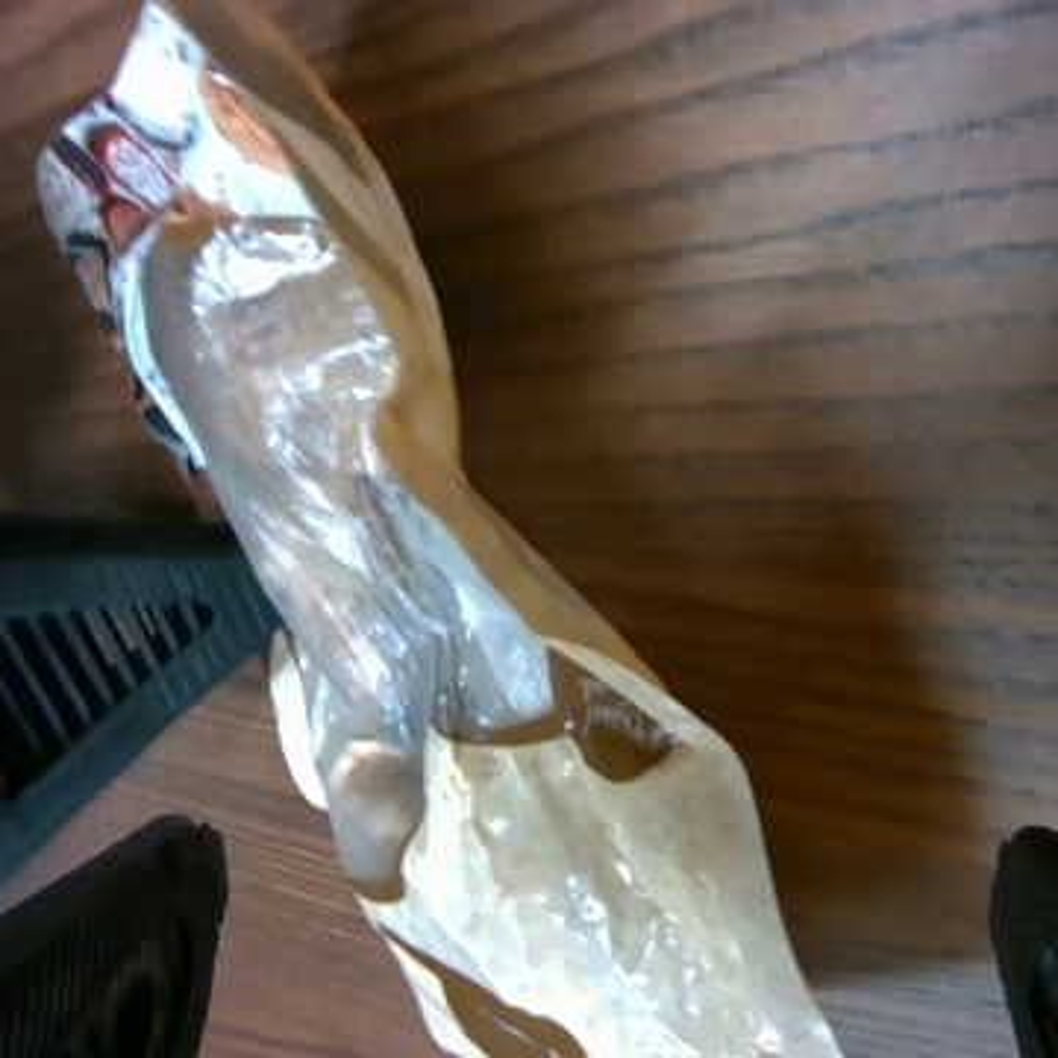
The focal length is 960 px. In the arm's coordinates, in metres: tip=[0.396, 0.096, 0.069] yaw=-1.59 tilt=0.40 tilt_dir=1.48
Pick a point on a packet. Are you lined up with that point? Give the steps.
Packet: pixel (533, 794)
Going straight down, the gripper lands at: (805, 570)
Gap right in the image ~ -0.026 m
Gap up in the image ~ -0.018 m
Image right, in the arm's axes = (cos(yaw), sin(yaw)) = (cos(-1.59), sin(-1.59)) = (-0.019, -1.000)
Image up, in the arm's axes = (-sin(yaw), cos(yaw)) = (1.000, -0.019)
Move = gap right * image right + gap up * image up = -0.026 * (-0.019, -1.000) + (-0.018) * (1.000, -0.019) = (-0.018, 0.026) m
Goal = tip + move = (0.396, 0.096) + (-0.018, 0.026) = (0.378, 0.122) m
Length of the move = sqrt((-0.018)**2 + 0.026**2) = 0.032 m
Lined up (within 0.02 m)? 0.032 >= 0.02, so no
